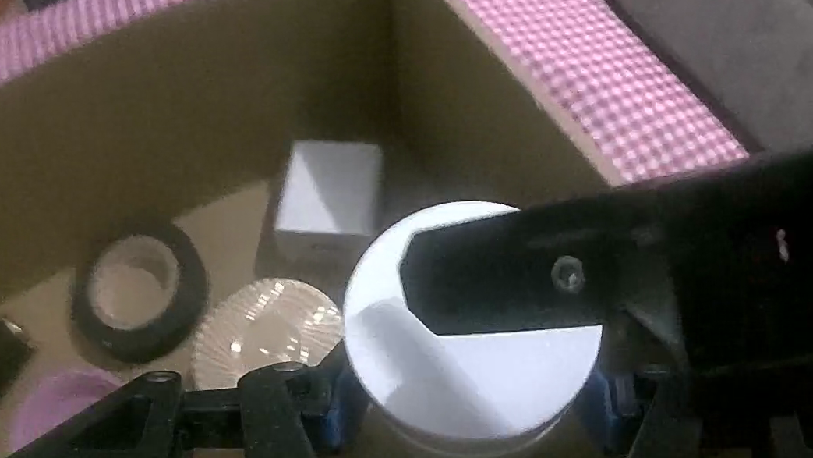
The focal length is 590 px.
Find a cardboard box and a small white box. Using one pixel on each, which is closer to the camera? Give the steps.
Cardboard box: at (182, 114), depth ≈ 21.6 cm
Small white box: at (334, 181), depth ≈ 24.1 cm
Depths: 21.6 < 24.1
Answer: cardboard box
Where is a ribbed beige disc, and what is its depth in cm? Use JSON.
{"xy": [273, 322], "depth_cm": 18.6}
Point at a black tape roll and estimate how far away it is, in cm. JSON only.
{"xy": [143, 294], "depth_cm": 22.4}
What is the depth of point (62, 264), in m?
0.23
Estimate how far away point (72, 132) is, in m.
0.19
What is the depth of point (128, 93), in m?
0.19
